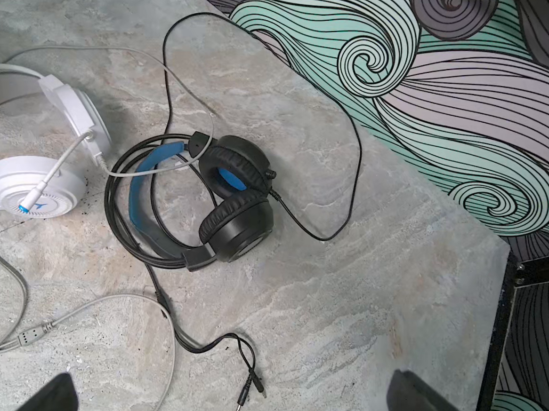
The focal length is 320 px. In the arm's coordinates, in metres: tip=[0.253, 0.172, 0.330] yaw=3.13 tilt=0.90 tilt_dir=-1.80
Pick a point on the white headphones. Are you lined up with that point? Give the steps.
White headphones: pixel (29, 186)
Spot straight below the gripper: (158, 363)
Gap right in the image ≈ -0.152 m
Gap up in the image ≈ 0.162 m
Image right, in the arm's axes = (cos(yaw), sin(yaw)) = (cos(3.13), sin(3.13)) = (-1.000, 0.012)
Image up, in the arm's axes = (-sin(yaw), cos(yaw)) = (-0.012, -1.000)
Move = gap right × image right + gap up × image up = -0.152 × (-1.000, 0.012) + 0.162 × (-0.012, -1.000) = (0.150, -0.164) m
Target = tip + move = (0.253, 0.172) + (0.150, -0.164) = (0.403, 0.008) m
Distance to move = √(0.150² + (-0.164)²) = 0.222 m
Lined up (within 0.02 m)? 0.222 ≥ 0.02, so no
